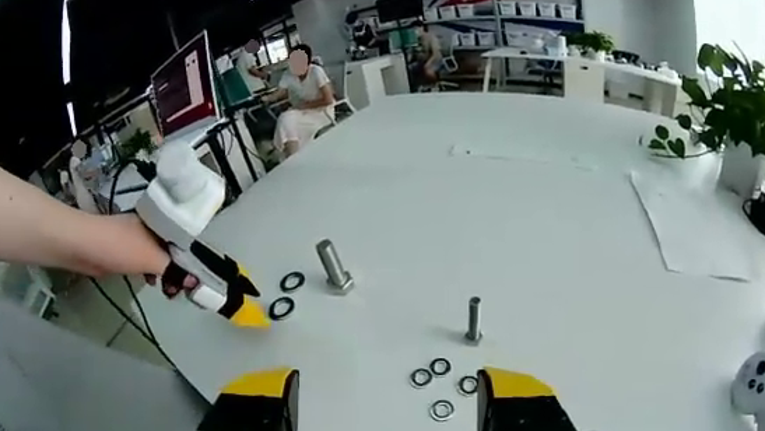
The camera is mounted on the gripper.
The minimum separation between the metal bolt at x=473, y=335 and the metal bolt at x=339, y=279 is 14.4 cm.
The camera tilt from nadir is 57°.
